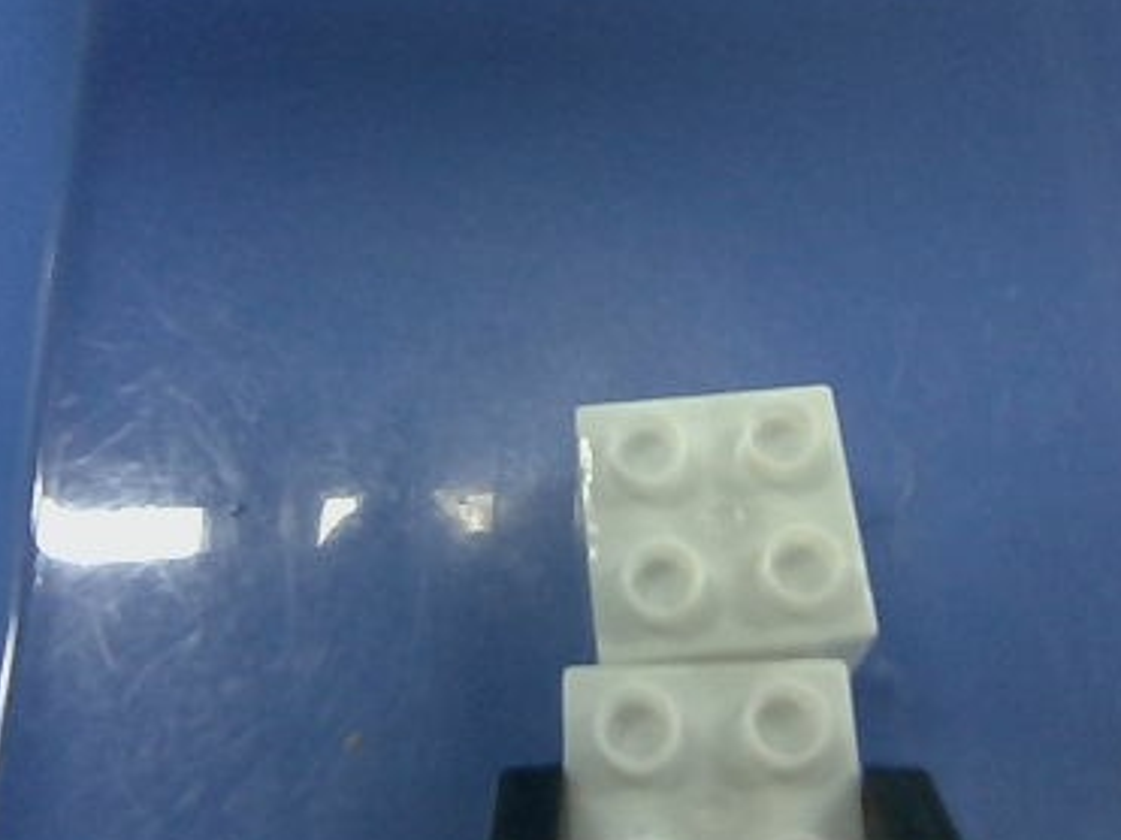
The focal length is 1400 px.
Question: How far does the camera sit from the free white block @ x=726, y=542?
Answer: roughly 161 mm

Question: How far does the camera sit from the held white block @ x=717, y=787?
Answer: roughly 146 mm

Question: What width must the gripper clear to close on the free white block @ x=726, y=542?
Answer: roughly 32 mm

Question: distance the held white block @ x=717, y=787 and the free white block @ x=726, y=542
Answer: roughly 28 mm

